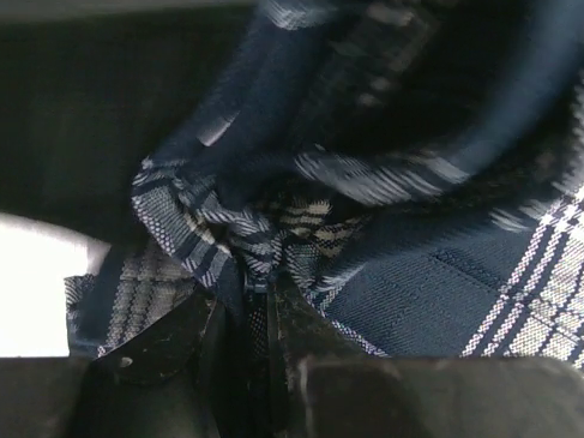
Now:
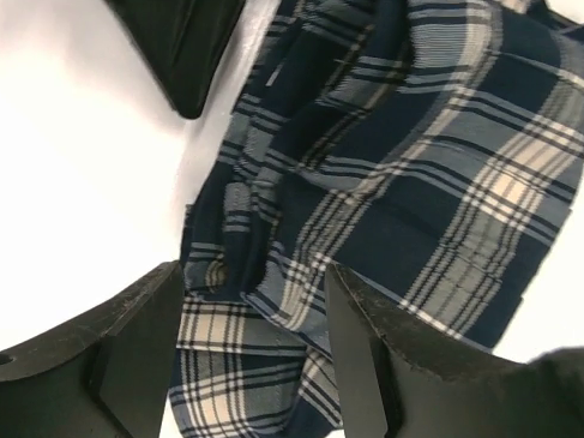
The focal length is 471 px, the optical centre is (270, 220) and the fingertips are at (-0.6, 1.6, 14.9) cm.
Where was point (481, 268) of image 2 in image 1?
[572, 334]
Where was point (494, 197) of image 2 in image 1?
out of view
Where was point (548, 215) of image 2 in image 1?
out of view
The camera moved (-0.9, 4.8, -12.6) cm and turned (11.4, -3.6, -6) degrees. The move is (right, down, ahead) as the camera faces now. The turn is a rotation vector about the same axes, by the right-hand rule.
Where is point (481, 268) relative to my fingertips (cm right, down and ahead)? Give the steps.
In image 1: (572, 334)
Lens distortion: small
Without the rotation = (572, 334) rotated by (-11.4, 3.6, 6) degrees = (622, 486)
Parallax in y = 486 − 268 = 218 px
Pixels from centre = 486 − 220 = 266 px
Depth = (focal length × move down − pixels from centre × move ahead) / parallax = (471 × 4.8 − 266 × (-12.6)) / 218 = (2260.8 − (-3351.6)) / 218 = 5612.4 / 218 = 25.7 cm
Right of the camera = (x − centre x) × depth / focal length = (481 − 270) × 25.7 / 471 = 11.5 cm
Down from the camera = (y − centre y) × depth / focal length = (268 − 220) × 25.7 / 471 = 2.6 cm
Offset = (right, down, depth) − fingertips = (11.5, 2.6, 25.7) − (-0.6, 1.6, 14.9) = (12.1, 1.0, 10.8) cm
If I closed now, would that point be between the fingertips? no
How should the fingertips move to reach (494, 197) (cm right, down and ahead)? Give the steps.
In image 1: out of view, so can't triangulate
Estimated depth ≈ 24.8 cm
Right of the camera = (x − centre x) × depth / focal length = (494 − 270) × 24.8 / 471 = 11.8 cm
Down from the camera = (y − centre y) × depth / focal length = (197 − 220) × 24.8 / 471 = -1.2 cm
Offset = (right, down, depth) − fingertips = (11.8, -1.2, 24.8) − (-0.6, 1.6, 14.9) = (12.4, -2.8, 9.9) cm
If I closed now, would that point be between the fingertips? no
